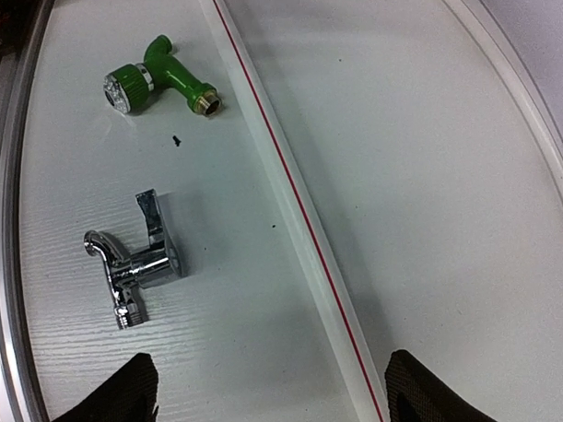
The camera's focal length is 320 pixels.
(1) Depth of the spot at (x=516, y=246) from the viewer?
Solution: That's 11.3 inches.
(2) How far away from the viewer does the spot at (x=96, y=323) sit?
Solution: Looks like 8.0 inches.
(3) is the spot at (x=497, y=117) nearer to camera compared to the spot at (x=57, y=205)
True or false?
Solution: false
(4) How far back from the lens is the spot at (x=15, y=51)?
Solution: It's roughly 9.5 inches from the lens.
